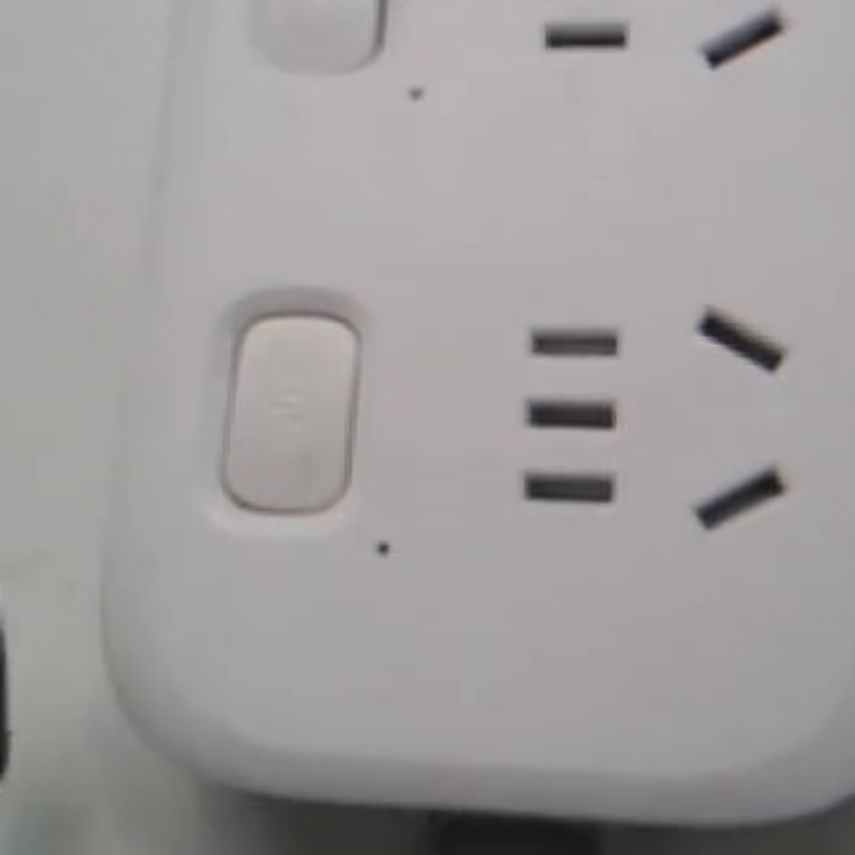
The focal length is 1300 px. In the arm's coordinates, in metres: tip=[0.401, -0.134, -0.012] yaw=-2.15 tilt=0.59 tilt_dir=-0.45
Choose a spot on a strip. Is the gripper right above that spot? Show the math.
Strip: at (530, 599)
Spot straight below the gripper: (515, 701)
Error right in the picture ≈ 0.003 m
Error up in the picture ≈ 0.009 m
Picture right, in the arm's axes = (cos(yaw), sin(yaw)) = (cos(-2.15), sin(-2.15)) = (-0.547, -0.837)
Picture up, in the arm's axes = (-sin(yaw), cos(yaw)) = (0.837, -0.547)
Move = error right × picture right + error up × picture up = 0.003 × (-0.547, -0.837) + 0.009 × (0.837, -0.547) = (0.006, -0.007) m
Goal = tip + move = (0.401, -0.134) + (0.006, -0.007) = (0.407, -0.141) m
Distance to move = √(0.006² + (-0.007)²) = 0.009 m
Lined up (within 0.02 m)? 0.009 < 0.02, so yes
